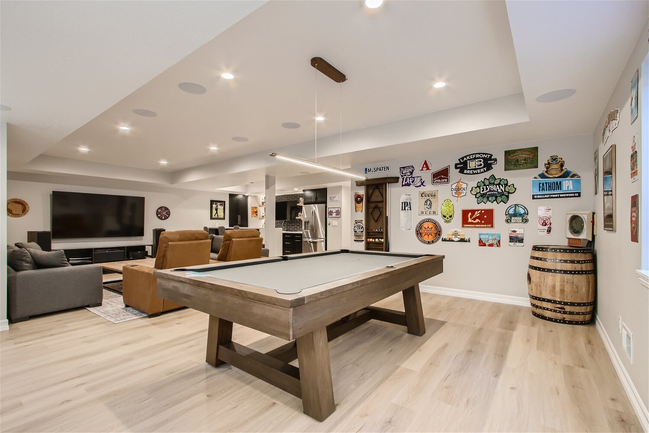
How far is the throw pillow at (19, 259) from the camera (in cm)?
356.4
